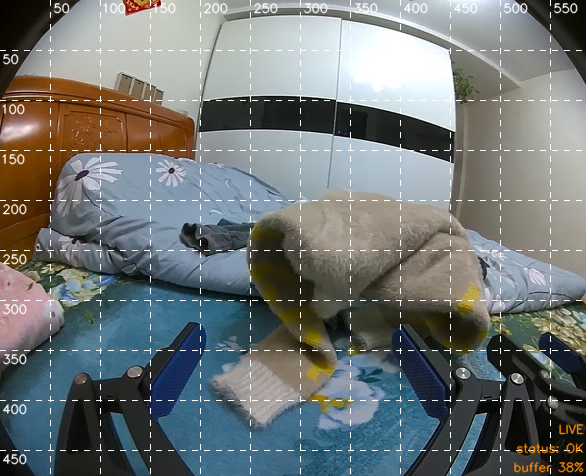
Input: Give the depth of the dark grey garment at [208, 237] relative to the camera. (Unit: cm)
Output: 36.1 centimetres
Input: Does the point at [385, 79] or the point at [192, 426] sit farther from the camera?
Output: The point at [385, 79]
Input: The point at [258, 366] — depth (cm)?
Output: 20.4 centimetres
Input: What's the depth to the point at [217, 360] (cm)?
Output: 22.2 centimetres
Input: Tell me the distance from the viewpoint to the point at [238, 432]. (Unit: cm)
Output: 14.2 centimetres
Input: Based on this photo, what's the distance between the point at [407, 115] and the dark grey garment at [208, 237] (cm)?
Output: 176.1 centimetres
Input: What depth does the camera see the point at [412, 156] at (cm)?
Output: 144.0 centimetres
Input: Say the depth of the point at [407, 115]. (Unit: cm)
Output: 133.6 centimetres
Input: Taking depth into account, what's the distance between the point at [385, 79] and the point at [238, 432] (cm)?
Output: 204.1 centimetres
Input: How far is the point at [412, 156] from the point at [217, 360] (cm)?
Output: 179.5 centimetres
